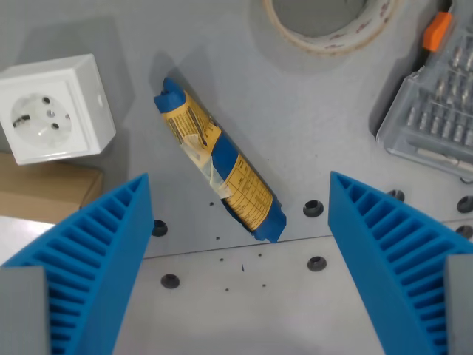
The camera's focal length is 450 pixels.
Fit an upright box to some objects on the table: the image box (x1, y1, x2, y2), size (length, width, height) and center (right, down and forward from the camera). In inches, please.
1. blue and yellow package: [154, 78, 286, 243]; [5.9, 1.2, 1.5]; [-0.4, -0.4, 13.9] in

